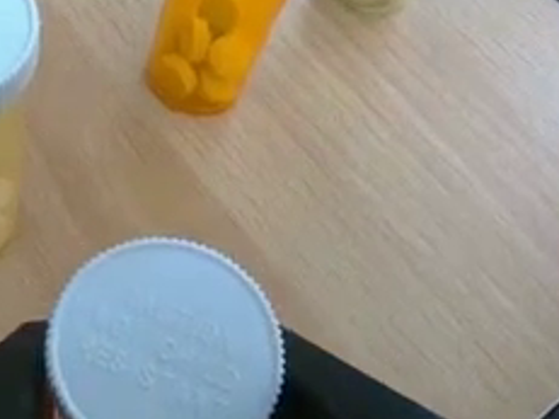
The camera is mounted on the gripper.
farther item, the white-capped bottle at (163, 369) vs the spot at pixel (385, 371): spot at pixel (385, 371)
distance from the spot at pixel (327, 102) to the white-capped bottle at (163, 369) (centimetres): 11
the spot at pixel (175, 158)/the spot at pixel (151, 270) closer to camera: spot at pixel (151, 270)
